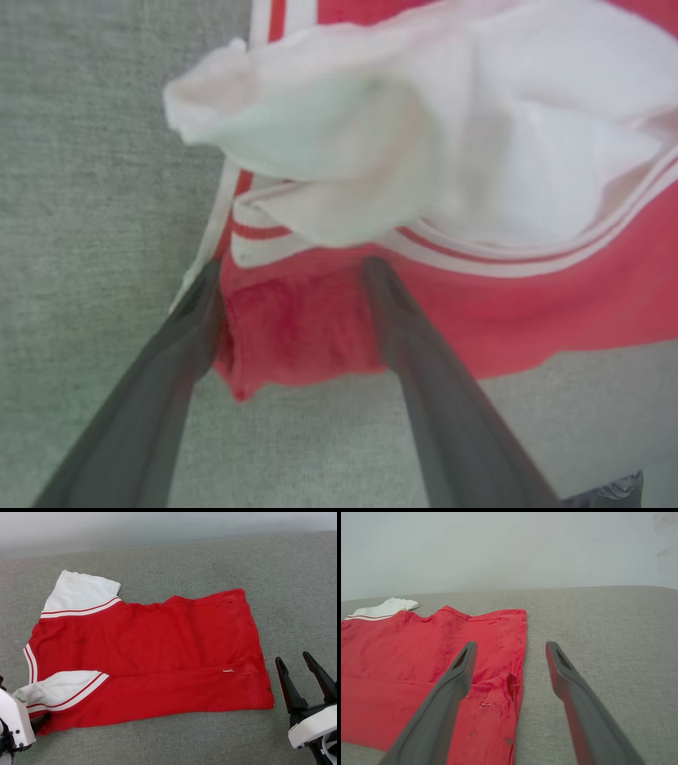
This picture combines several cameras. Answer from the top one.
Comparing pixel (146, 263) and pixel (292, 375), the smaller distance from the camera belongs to pixel (146, 263).
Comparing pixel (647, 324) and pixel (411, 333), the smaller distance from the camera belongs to pixel (411, 333).
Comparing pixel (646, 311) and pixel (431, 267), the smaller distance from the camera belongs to pixel (431, 267).
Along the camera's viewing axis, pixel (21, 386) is 8.1 centimeters out.
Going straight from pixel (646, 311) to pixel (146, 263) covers 19.0 centimeters.
